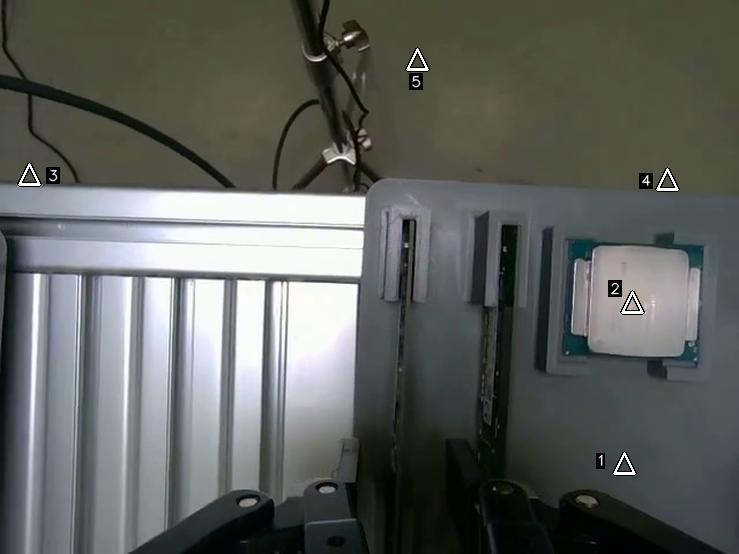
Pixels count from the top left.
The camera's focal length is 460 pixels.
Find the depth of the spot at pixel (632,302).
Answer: Close to 17 centimetres.
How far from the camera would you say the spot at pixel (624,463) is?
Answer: 18 centimetres from the camera.
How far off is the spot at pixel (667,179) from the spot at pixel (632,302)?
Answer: ~108 centimetres
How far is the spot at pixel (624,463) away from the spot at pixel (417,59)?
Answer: About 104 centimetres, straight-line.
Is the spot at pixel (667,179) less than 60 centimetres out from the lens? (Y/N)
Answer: N
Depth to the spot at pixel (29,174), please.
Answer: Around 103 centimetres.
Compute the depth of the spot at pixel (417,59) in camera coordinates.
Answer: Estimated at 104 centimetres.
